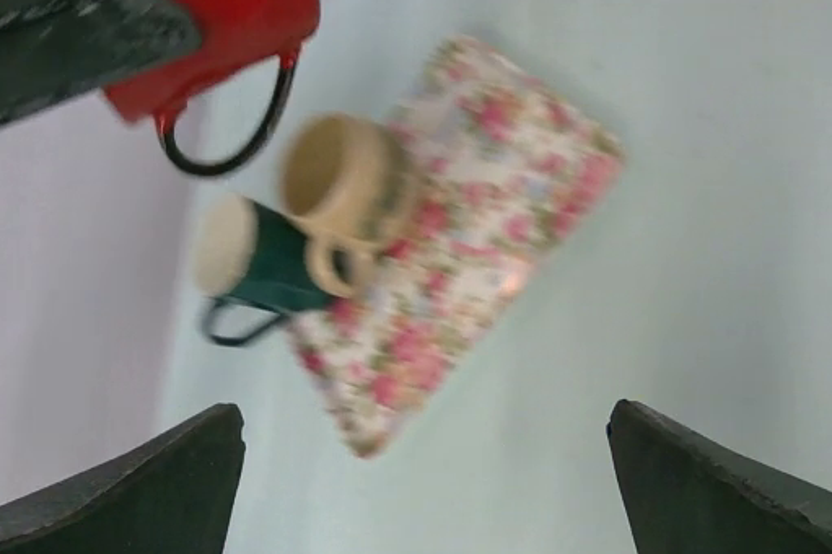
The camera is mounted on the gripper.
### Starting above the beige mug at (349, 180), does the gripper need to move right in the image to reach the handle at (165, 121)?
No

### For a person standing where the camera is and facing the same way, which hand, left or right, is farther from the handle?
Right

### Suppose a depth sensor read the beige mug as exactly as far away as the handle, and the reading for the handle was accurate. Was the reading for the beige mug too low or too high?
Too low

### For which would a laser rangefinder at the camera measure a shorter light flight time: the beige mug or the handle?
The handle

